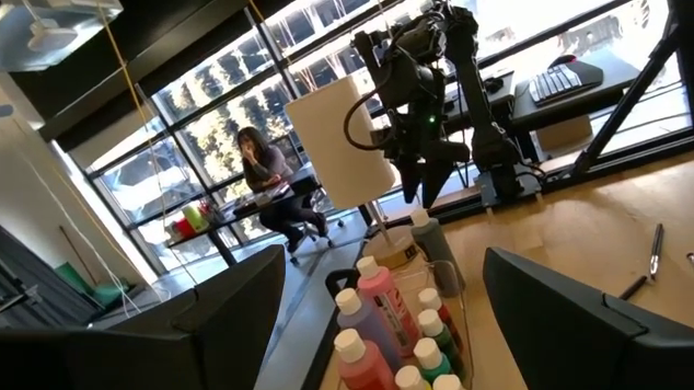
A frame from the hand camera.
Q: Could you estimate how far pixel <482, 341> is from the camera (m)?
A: The depth is 0.497m.
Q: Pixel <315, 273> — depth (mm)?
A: The depth is 2970mm.
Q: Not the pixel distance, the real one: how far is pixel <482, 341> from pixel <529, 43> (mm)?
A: I get 3189mm.
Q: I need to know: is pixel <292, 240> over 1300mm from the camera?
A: Yes.
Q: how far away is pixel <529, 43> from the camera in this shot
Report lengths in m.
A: Approximately 2.974m.
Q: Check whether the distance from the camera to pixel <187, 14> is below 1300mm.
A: No.
